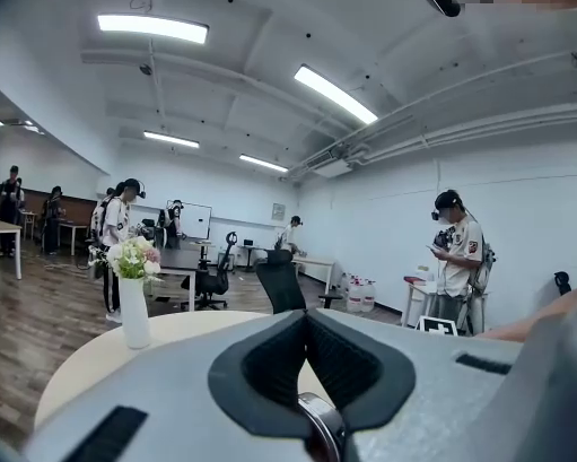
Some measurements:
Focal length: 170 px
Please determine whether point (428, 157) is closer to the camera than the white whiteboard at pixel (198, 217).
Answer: Yes.
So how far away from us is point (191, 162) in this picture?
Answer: 4395 millimetres.
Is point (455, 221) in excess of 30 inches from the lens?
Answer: Yes.
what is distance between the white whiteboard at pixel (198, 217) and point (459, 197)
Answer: 5296 millimetres.
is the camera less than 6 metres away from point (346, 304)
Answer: Yes.
